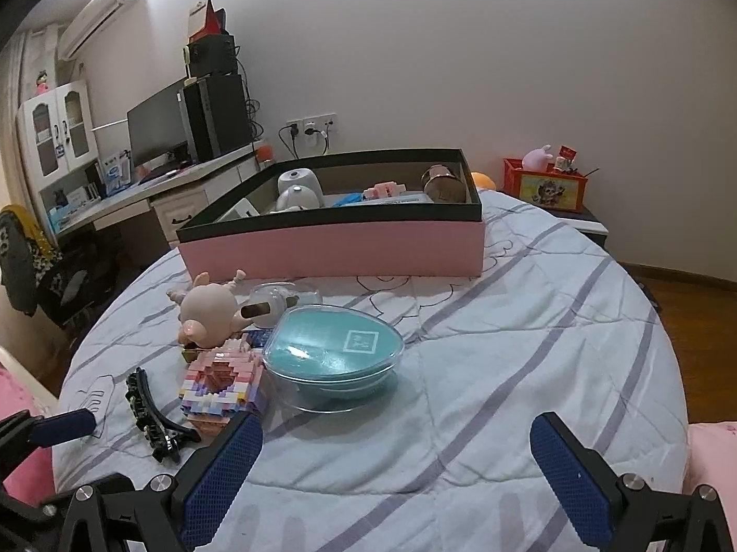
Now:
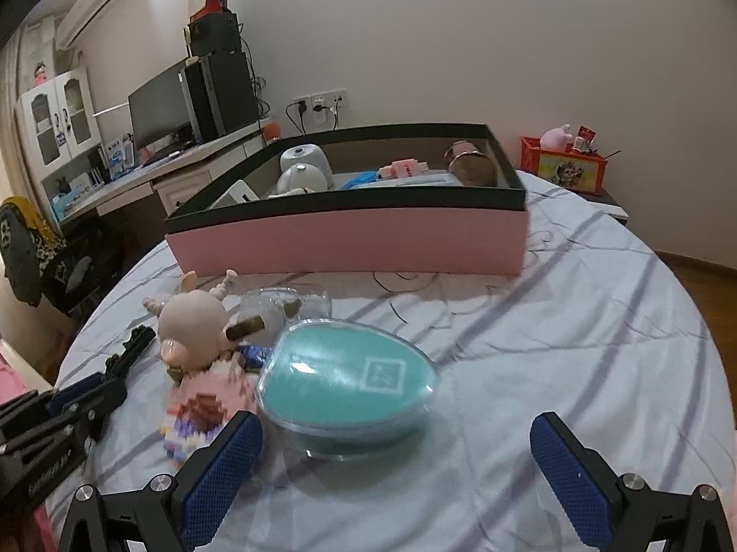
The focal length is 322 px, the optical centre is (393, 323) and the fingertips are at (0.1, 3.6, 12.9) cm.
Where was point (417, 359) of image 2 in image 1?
[388, 331]
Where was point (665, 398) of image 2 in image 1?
[606, 368]
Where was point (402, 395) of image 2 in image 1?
[375, 354]
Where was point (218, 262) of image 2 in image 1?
[223, 269]
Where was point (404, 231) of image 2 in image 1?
[382, 240]
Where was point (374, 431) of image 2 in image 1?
[353, 381]
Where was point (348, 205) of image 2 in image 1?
[336, 219]
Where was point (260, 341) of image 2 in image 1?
[265, 323]
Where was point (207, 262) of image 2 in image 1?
[213, 269]
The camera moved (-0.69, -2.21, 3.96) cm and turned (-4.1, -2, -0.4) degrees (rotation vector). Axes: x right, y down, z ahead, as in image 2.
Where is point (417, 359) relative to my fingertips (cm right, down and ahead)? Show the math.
Match in image 1: (388, 331)
Lens distortion: small
Corrected for the turn = (388, 331) rotated by (4.1, 2, 0.4) degrees = (399, 308)
Shift in y = 308 - 359 = -51 px
Pixels from centre = 308 - 323 = -15 px
Depth = (focal length * move down - pixels from centre * move ahead) / shift = (322 * (-2.21) - (-15) * 3.96) / (-51) = (-711.62 - (-59.4)) / (-51) = -652.22 / (-51) = 12.8 cm
Right of the camera = (x - centre x) * depth / focal length = (417 - 393) * 12.8 / 322 = 1.0 cm
Down from the camera = (y - centre y) * depth / focal length = (359 - 323) * 12.8 / 322 = 1.4 cm
From the fingertips = (right, down, depth) - fingertips = (1.0, 1.4, 12.8) - (0.1, 3.6, 12.9) = (0.9, -2.2, -0.1) cm
Is that point where the fingertips would close? no
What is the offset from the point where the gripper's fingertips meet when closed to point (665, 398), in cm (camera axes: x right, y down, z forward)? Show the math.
Match in image 1: (606, 368)
Lens distortion: too large to triangulate
Depth ≈ 11.6 cm
Right of the camera ≈ 13.8 cm
Down from the camera ≈ 3.8 cm
From the fingertips = (right, down, depth) - fingertips = (13.8, 3.8, 11.6) - (0.1, 3.6, 12.9) = (13.7, 0.2, -1.3) cm
Is that point where the fingertips would close? no
